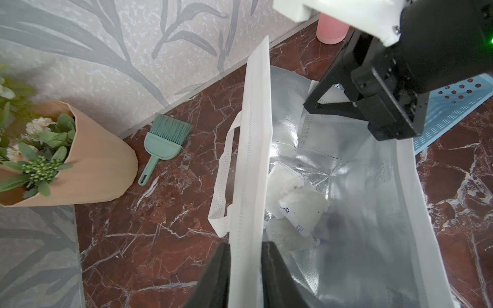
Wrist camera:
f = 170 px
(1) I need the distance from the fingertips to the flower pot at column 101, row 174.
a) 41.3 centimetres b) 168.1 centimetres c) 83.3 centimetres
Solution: a
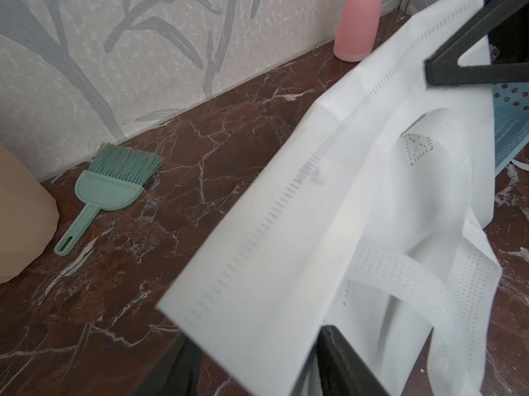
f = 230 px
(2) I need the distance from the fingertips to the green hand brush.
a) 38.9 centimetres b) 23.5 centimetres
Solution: a
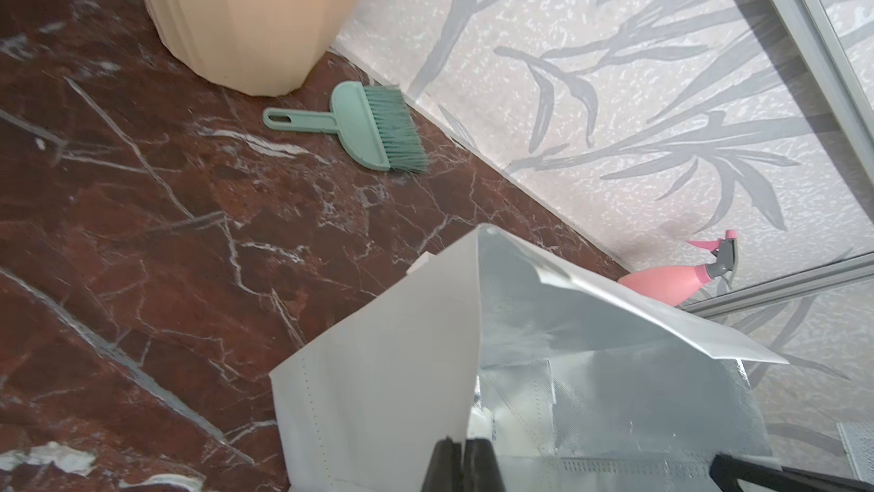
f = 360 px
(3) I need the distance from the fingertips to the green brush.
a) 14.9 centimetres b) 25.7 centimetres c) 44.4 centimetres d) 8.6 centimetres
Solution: c
